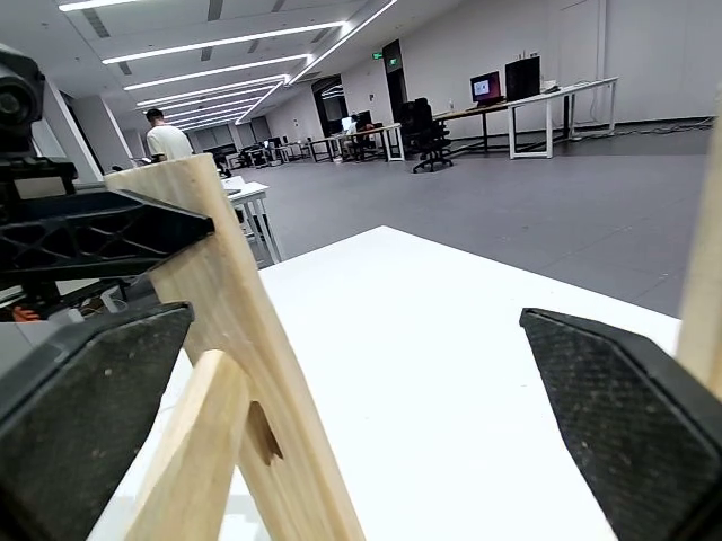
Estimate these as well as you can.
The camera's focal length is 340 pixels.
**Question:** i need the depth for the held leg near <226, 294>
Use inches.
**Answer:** Approximately 5.0 inches

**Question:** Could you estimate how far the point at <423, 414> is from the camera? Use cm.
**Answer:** Approximately 29.0 centimetres

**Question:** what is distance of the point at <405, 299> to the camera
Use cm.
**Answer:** Approximately 47.4 centimetres

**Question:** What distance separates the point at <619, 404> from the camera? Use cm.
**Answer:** Approximately 6.2 centimetres

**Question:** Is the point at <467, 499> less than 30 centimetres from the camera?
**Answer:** Yes

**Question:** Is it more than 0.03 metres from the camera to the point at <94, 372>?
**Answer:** Yes

